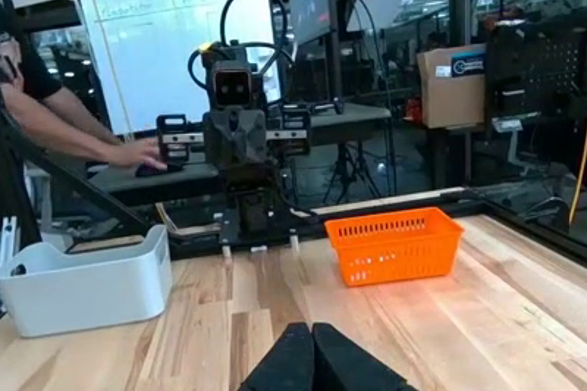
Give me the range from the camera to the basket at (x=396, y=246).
55.4 cm

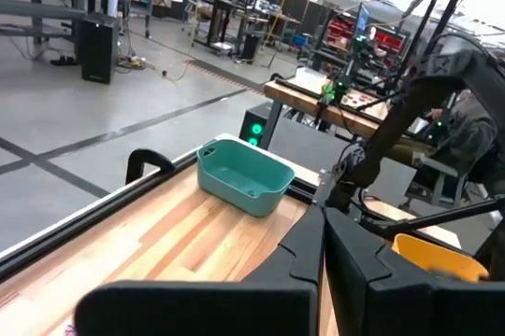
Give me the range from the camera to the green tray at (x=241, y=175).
76.0 cm

